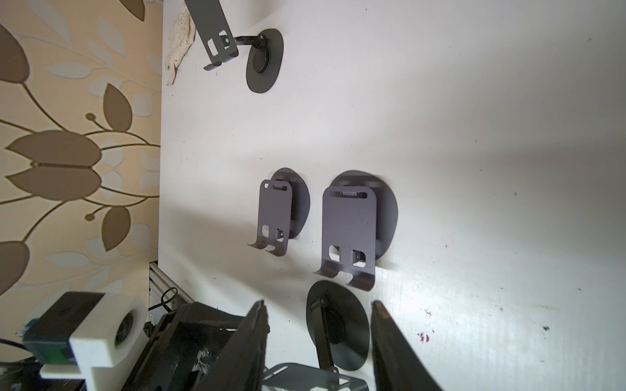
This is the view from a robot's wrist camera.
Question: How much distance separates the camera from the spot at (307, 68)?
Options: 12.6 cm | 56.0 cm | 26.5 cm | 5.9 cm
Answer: 26.5 cm

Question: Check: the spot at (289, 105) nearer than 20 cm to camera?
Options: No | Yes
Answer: No

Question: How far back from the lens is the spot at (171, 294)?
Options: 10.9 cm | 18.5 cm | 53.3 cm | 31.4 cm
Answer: 53.3 cm

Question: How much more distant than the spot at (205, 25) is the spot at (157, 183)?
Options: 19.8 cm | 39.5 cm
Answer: 39.5 cm

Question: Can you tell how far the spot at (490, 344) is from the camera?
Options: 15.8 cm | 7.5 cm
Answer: 15.8 cm

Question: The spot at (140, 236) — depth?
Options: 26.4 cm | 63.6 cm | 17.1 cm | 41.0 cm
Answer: 63.6 cm

